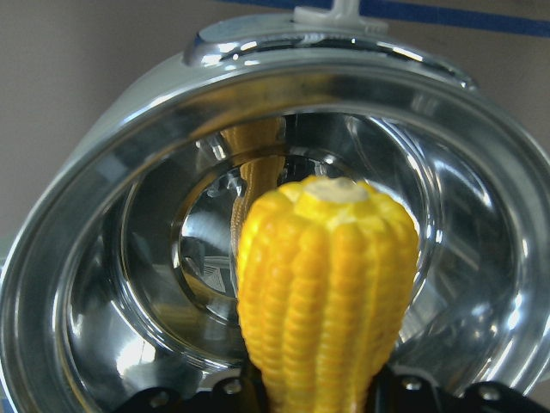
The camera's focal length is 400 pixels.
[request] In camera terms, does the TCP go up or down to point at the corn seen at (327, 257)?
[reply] up
